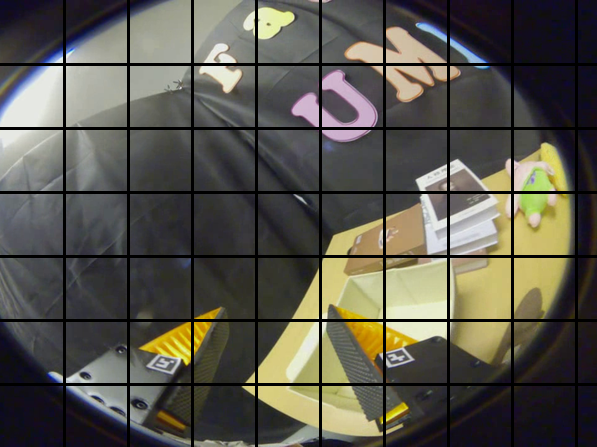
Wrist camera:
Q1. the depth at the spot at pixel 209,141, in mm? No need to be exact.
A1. 867 mm

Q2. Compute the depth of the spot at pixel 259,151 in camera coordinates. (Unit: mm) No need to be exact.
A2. 977 mm

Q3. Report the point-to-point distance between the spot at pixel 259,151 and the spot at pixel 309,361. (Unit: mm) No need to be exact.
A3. 1017 mm

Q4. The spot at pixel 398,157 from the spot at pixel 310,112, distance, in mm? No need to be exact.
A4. 426 mm

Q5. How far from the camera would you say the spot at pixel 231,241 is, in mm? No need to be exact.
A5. 737 mm

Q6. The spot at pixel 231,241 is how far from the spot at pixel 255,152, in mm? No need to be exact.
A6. 551 mm

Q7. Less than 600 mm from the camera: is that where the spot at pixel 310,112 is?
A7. no

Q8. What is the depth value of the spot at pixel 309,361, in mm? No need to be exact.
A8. 237 mm

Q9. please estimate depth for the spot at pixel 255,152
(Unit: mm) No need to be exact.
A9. 969 mm

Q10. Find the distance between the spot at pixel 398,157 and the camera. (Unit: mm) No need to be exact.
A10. 727 mm

